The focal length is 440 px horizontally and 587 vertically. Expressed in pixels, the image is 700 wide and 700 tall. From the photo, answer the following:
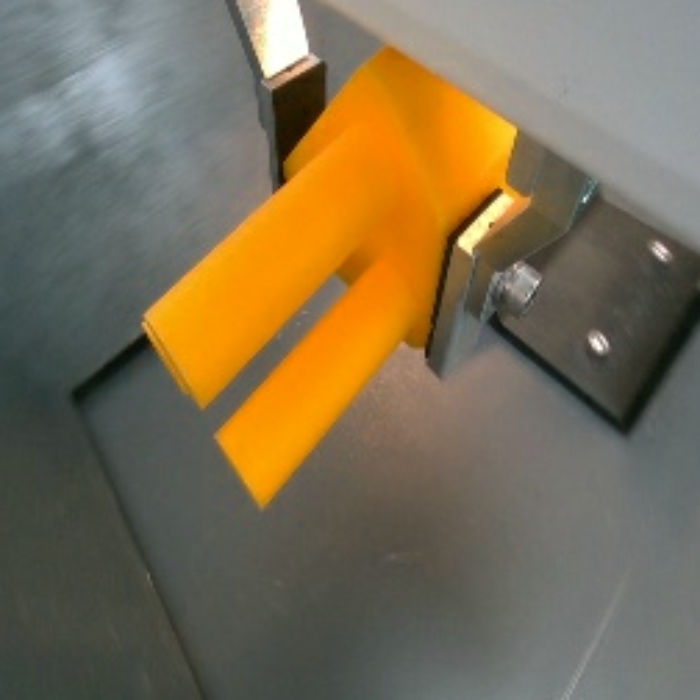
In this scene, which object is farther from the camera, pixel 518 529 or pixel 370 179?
pixel 518 529

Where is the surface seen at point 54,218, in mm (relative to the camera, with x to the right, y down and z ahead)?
(-169, -57, 242)

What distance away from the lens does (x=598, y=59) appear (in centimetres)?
5.7

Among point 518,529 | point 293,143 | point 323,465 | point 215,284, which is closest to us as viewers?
point 215,284

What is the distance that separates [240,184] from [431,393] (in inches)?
6.47

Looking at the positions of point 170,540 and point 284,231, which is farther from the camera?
point 170,540

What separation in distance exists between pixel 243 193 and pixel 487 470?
0.202 metres

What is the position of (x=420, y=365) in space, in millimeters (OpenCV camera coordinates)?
(40, 7, 250)

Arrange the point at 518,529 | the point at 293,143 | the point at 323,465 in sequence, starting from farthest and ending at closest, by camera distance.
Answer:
the point at 323,465 → the point at 518,529 → the point at 293,143

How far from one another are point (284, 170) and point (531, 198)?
0.083 metres

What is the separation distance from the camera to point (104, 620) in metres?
0.165

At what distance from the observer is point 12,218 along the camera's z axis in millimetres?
233

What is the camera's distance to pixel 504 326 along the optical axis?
0.252 metres

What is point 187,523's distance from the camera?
0.693 ft

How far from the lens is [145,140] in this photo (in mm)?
266

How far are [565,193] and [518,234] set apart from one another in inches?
0.49

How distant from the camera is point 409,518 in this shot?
0.207 meters

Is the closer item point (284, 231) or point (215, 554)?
point (284, 231)

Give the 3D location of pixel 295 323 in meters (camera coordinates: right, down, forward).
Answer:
(-0.034, -0.012, 0.271)

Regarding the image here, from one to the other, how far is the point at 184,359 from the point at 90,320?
19.6 cm

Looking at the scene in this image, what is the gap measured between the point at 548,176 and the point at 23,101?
0.917 ft

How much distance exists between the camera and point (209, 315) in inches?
3.69

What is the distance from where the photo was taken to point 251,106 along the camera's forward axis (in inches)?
11.72
